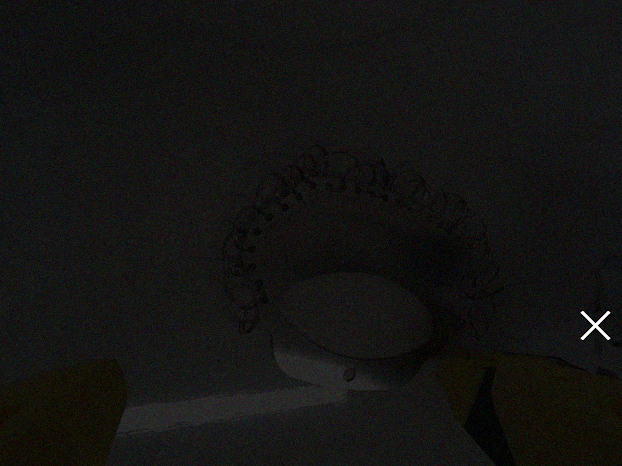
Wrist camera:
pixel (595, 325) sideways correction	right: 0.263m
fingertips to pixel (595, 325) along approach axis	0.203m
